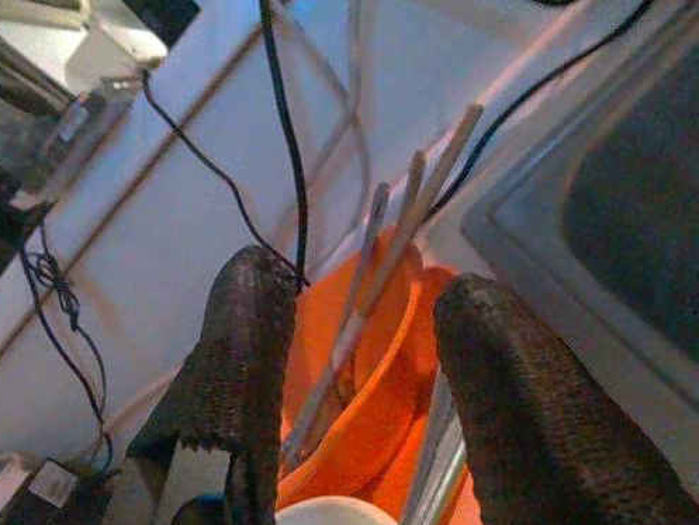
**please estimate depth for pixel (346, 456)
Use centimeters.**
It's 23.8cm away.

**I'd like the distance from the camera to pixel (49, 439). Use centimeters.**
Roughly 54.2cm.

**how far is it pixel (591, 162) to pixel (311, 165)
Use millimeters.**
It's about 195mm.

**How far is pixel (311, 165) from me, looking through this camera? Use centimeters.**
Pixel (311, 165) sits about 43.4cm away.

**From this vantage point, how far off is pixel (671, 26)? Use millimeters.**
Pixel (671, 26) sits about 365mm away.

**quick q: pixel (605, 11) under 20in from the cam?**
yes

